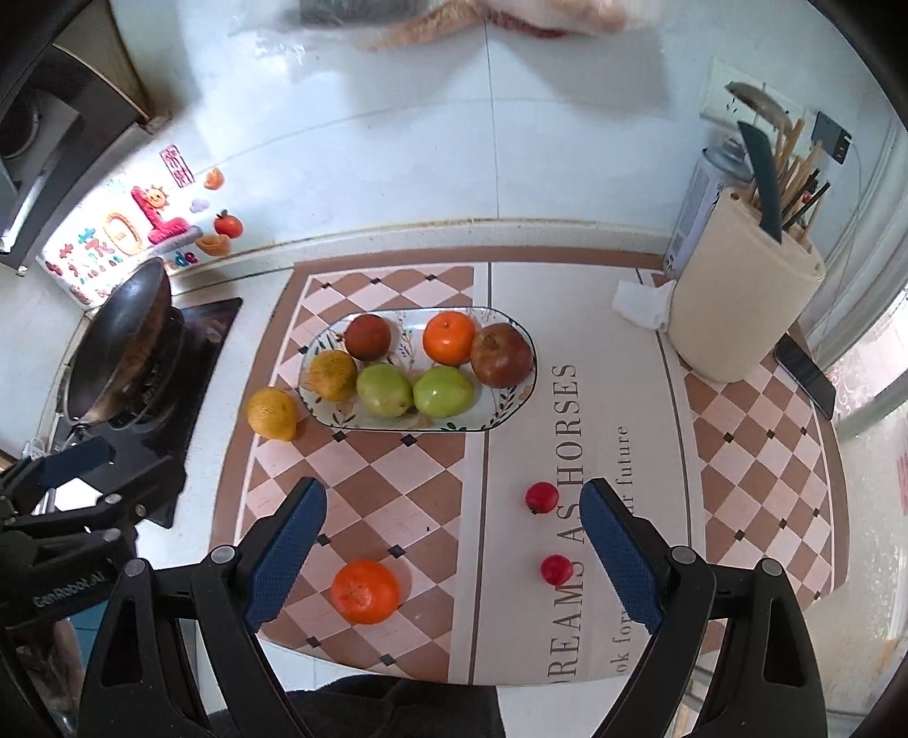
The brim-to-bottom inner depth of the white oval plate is 20mm.
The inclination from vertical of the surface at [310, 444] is 90°.
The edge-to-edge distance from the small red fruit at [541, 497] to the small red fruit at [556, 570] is 42mm.
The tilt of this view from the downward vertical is 31°.
